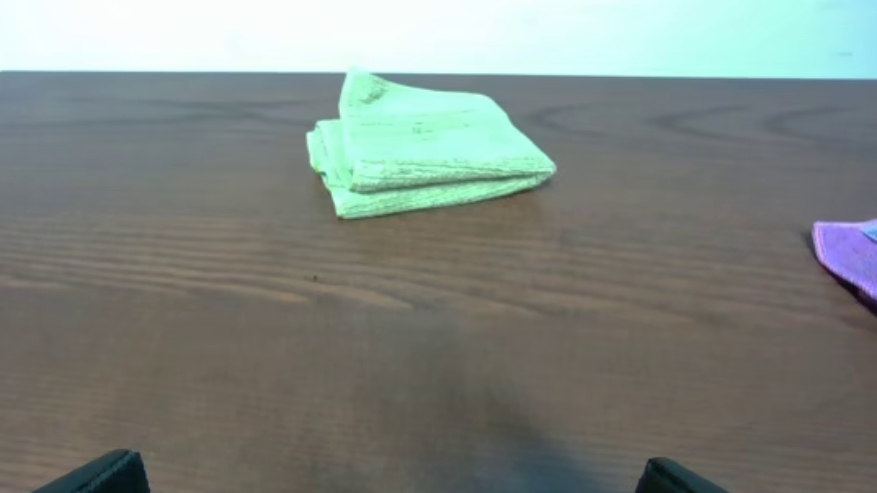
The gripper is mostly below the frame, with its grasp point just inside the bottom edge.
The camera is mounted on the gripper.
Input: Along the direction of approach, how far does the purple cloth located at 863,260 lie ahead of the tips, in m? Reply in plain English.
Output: Depth-wise, along the approach, the purple cloth located at 863,260 lies in front of the fingers by 0.228 m.
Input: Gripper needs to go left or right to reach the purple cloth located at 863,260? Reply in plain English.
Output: Compared with the jaws, the purple cloth located at 863,260 is off to the right.
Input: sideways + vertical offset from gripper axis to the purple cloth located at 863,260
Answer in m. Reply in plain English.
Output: Aligning the claw with the purple cloth located at 863,260 in the gripper's own frame takes 0.293 m to the right and 0.051 m down.
